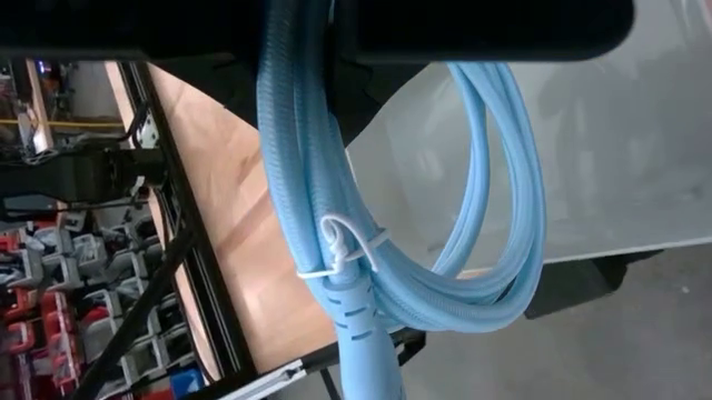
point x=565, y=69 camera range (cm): 20.4
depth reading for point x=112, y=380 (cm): 172.0
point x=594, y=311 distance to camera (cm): 87.0
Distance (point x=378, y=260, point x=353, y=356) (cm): 2.3
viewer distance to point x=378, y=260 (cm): 8.0
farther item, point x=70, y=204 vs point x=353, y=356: point x=70, y=204
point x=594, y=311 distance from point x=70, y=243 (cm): 219.4
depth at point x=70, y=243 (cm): 177.7
